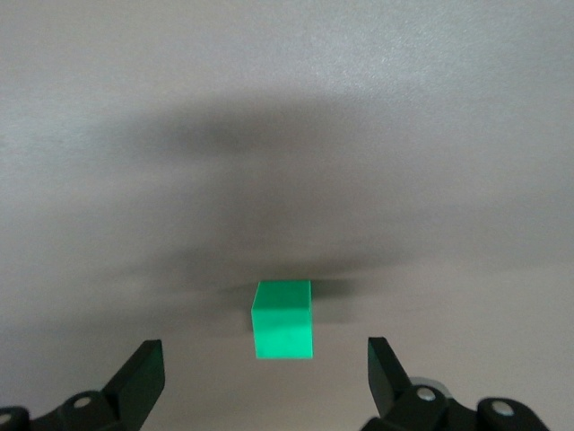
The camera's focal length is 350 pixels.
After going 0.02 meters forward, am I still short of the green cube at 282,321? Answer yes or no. Yes.
